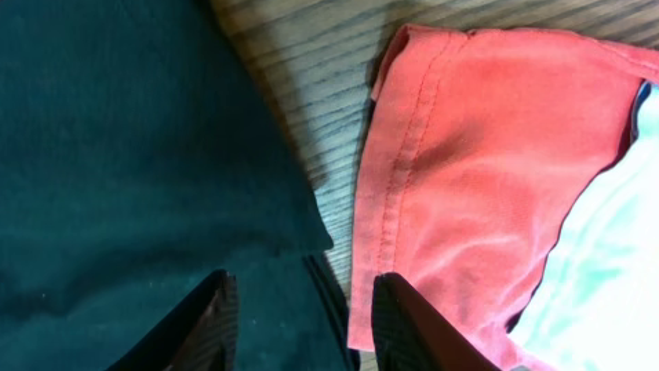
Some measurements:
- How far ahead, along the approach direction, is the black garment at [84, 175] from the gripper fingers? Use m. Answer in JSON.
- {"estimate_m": 0.066}
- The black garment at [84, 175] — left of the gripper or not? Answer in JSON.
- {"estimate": true}
